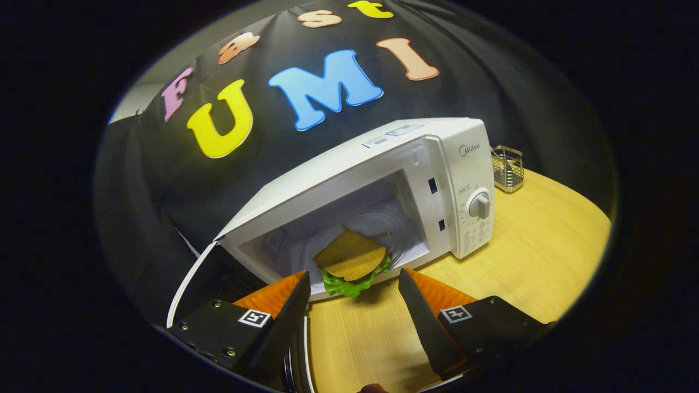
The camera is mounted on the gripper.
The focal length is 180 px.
Report the depth value at the spot at pixel [464, 297]. (Unit: centimetres) Just the number. 8.5
distance camera the sandwich located at [349, 261]
(Unit: centimetres) Just the number. 26.3
I'd like to know the distance between the sandwich located at [349, 261] and the white microwave located at [382, 164]. (Unit: centimetres) Just the number. 17.4
What is the depth value of the spot at pixel [496, 213], in centimetres? Just the number. 31.5
Judging from the image, how far is the spot at pixel [487, 148] from the spot at pixel [482, 182], in centimetres? Just the number. 5.0
